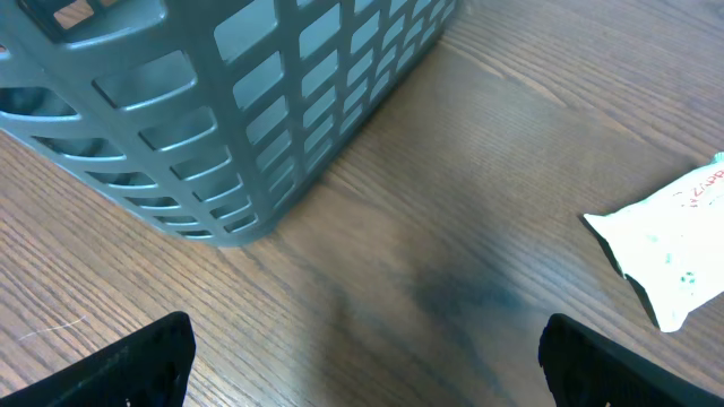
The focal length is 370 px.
true distance point (308,261) to point (299,201): 4.7 centimeters
which farther point (612,248) or point (482,123): point (482,123)
point (647,283) camera depth: 23.5 centimeters
point (308,261) depth value: 25.0 centimeters
measured depth of point (299,201): 27.1 centimeters
camera depth of point (375,375): 21.9 centimeters
